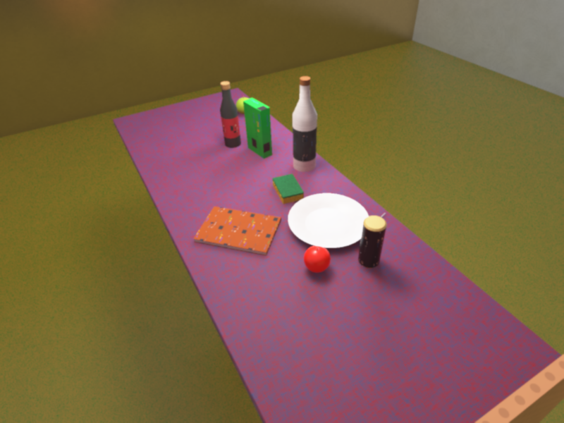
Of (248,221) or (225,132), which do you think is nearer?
(248,221)

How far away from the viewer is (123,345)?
6.056ft

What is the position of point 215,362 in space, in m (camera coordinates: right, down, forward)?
(-0.304, 0.686, 1.769)

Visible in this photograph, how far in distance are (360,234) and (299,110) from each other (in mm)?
417

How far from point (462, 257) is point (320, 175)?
134.2 centimetres

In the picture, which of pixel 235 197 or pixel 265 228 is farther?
pixel 235 197

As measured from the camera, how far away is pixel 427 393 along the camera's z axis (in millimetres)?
729

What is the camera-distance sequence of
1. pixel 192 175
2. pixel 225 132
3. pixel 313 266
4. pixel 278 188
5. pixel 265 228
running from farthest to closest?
pixel 225 132
pixel 192 175
pixel 278 188
pixel 265 228
pixel 313 266

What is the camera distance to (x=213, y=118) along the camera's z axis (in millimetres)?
1599

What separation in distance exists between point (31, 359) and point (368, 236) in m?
1.759

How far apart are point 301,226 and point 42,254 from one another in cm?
195.5

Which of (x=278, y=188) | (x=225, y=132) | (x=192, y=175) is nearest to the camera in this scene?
(x=278, y=188)

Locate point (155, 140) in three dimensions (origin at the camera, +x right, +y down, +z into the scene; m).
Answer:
(-0.481, -0.269, 1.475)

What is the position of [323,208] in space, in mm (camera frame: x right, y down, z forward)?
(123, -9, 1137)

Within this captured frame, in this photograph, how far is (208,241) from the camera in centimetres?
103.6

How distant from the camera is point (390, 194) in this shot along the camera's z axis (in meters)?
2.644

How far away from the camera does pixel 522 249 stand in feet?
7.316

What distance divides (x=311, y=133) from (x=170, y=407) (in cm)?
126.9

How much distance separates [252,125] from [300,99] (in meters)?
0.227

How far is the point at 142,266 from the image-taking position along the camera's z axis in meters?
2.222

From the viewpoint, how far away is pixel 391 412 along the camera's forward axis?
70.5cm

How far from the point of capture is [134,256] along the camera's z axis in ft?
7.502
